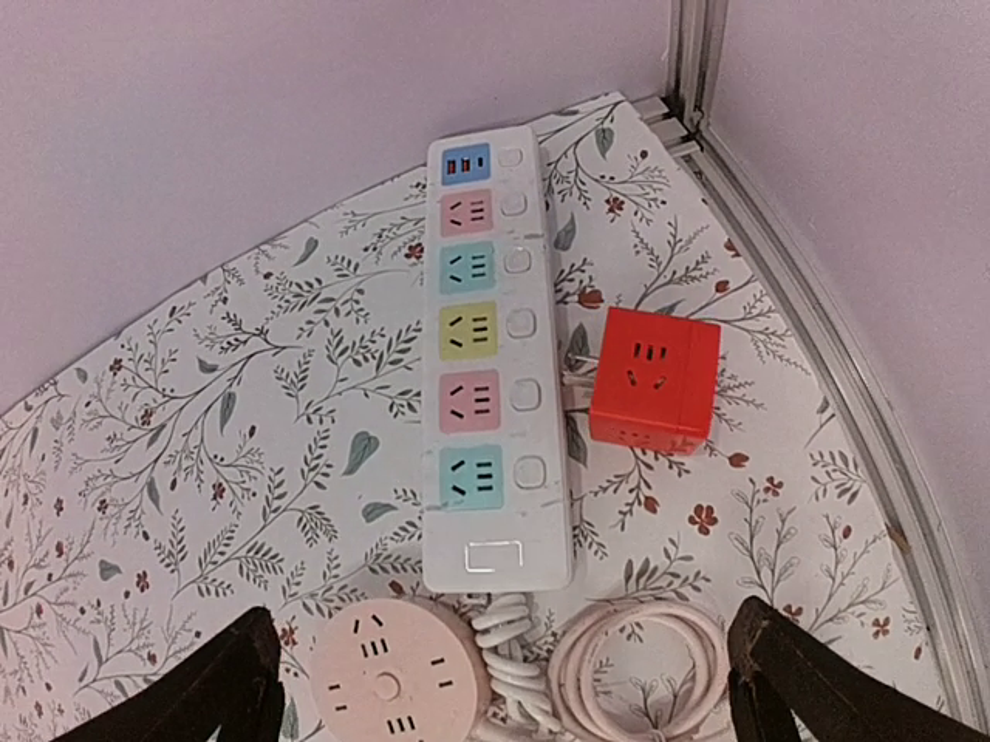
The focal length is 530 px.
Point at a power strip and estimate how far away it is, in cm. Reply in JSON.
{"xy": [497, 518], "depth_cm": 26.3}
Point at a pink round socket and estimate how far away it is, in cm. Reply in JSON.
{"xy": [396, 673], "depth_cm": 24.3}
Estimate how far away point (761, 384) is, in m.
0.289
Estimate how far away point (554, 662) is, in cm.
25.5
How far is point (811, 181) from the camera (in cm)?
30.9
